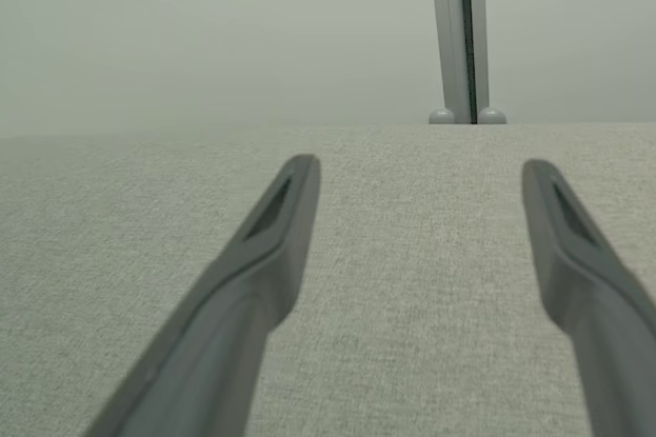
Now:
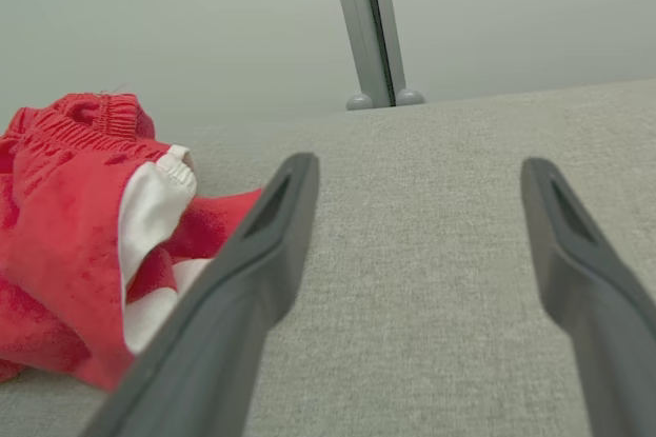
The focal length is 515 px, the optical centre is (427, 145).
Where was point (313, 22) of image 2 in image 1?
[407, 36]
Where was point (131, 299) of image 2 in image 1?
hidden
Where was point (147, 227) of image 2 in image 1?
hidden
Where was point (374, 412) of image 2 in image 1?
[502, 411]
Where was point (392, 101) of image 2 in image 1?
[473, 118]
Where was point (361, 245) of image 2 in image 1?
[477, 255]
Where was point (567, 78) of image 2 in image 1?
[653, 110]
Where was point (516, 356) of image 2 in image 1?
hidden
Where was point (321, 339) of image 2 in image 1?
[446, 338]
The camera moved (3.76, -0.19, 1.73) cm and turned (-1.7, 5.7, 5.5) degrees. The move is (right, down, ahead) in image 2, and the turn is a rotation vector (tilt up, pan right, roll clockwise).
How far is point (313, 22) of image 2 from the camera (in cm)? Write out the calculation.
In image 1: (407, 36)
Lens distortion: small
Without the rotation = (407, 36) rotated by (1.7, -5.7, -5.5) degrees = (344, 24)
Shift in x = 344 - 313 = 31 px
Pixels from centre = 344 - 427 = -83 px
Depth = (focal length · move right - pixels from centre · move ahead) / shift = (515 · 3.76 - (-83) · 1.73) / 31 = (1936.4 - (-143.59)) / 31 = 2079.99 / 31 = 67.1 cm
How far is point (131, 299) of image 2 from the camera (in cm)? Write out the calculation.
In image 1: hidden, so can't triangulate
Depth by eye ≈ 18.3 cm
